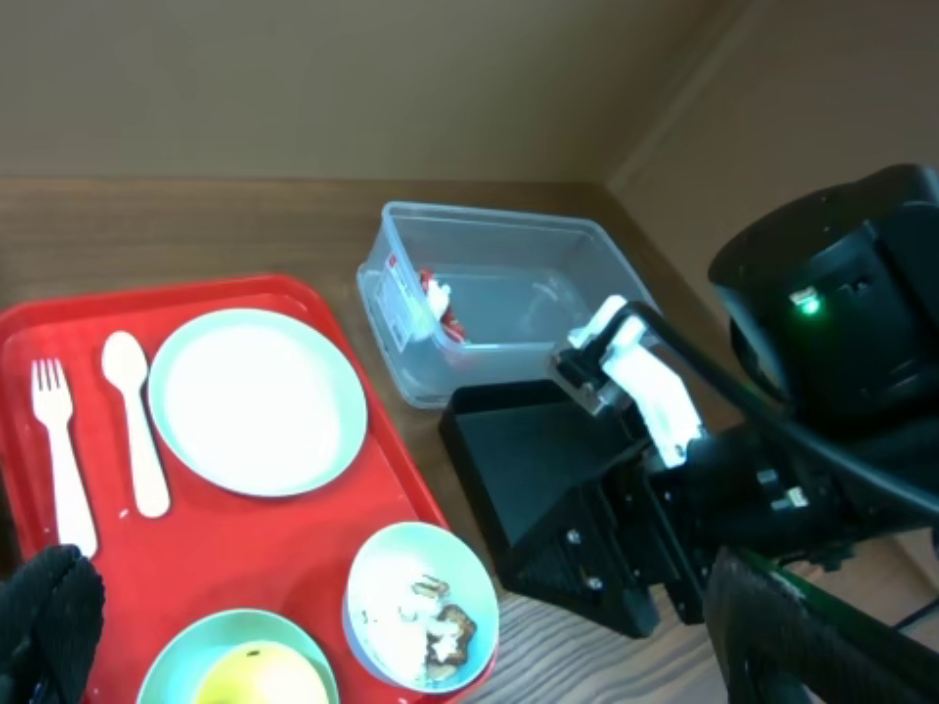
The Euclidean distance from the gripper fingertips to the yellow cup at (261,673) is 31.3 centimeters.
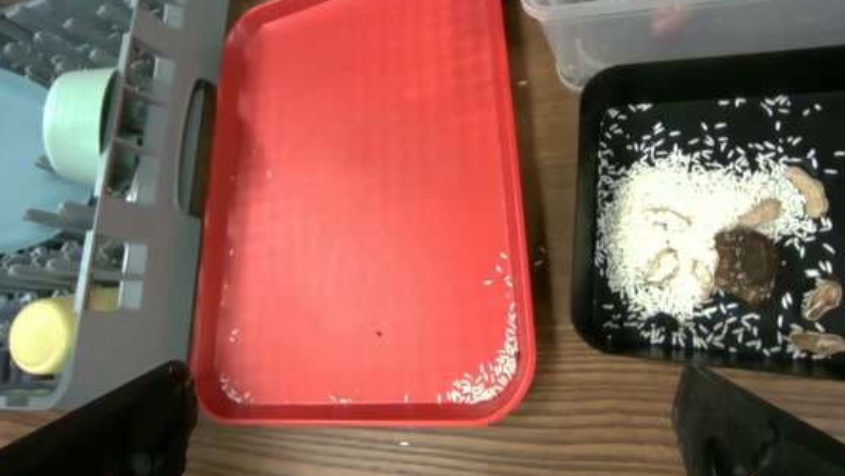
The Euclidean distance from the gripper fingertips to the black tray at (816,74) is 33.3 centimeters.
